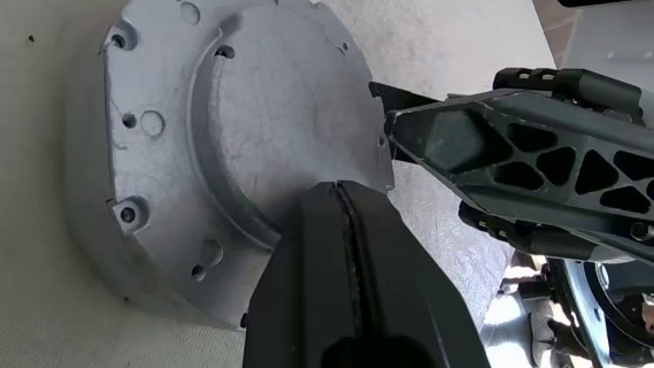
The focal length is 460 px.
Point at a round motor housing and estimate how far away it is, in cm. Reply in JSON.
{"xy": [206, 143], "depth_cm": 9.5}
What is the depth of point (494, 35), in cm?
37.5
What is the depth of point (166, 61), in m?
0.095
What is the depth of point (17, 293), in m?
0.097
